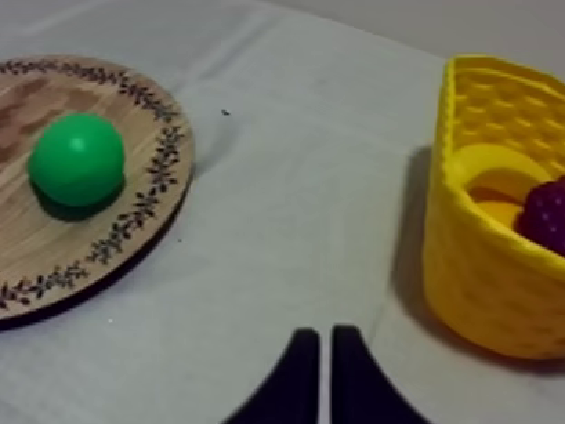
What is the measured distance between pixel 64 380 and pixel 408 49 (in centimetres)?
51.2

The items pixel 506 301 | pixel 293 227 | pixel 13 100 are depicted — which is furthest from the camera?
pixel 13 100

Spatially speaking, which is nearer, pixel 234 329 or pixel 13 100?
pixel 234 329

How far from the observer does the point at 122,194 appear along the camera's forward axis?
36.0cm

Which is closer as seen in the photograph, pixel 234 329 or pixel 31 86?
pixel 234 329

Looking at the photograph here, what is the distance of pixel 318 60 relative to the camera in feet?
1.790

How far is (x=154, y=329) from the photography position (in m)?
0.299

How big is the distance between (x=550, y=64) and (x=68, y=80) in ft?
1.707

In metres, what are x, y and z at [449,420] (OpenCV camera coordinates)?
(0.093, 0.120, 0.279)

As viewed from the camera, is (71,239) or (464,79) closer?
(71,239)

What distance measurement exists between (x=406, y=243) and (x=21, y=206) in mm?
276

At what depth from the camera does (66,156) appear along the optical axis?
320 mm

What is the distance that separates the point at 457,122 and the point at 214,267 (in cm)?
22.1

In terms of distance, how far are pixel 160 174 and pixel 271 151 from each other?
0.314ft

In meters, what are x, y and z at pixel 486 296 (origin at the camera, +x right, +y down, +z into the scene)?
(0.111, 0.046, 0.277)

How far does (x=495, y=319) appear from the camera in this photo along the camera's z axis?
0.285 metres

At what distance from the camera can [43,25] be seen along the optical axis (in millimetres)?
533

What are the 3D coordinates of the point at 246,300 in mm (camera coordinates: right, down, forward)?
(-22, 53, 323)

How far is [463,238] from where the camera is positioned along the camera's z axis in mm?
266

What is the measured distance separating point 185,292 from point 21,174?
165 millimetres

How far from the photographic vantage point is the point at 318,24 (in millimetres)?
608

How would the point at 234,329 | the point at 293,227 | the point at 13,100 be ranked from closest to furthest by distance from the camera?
1. the point at 234,329
2. the point at 293,227
3. the point at 13,100

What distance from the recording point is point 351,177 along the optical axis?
1.371 ft
